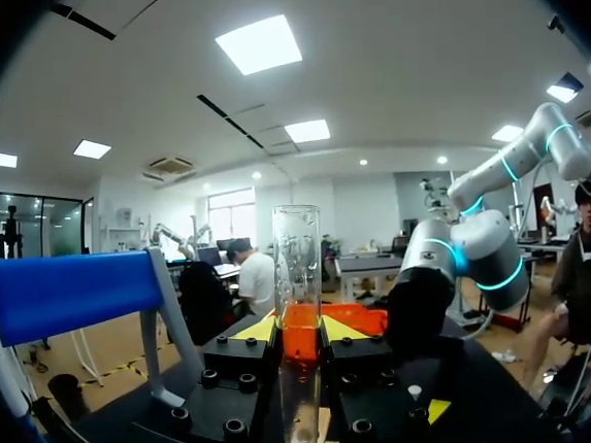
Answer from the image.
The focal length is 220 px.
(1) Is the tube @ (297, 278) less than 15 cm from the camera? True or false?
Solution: True.
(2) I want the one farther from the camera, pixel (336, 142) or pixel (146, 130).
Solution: Pixel (336, 142).
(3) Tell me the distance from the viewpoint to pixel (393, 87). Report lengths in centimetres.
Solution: ~197 cm.
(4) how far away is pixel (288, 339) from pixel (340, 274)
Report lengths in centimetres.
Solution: ~169 cm.
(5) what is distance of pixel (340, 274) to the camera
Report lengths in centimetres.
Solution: ~169 cm.
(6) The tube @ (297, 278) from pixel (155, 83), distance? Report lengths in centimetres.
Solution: ~247 cm.
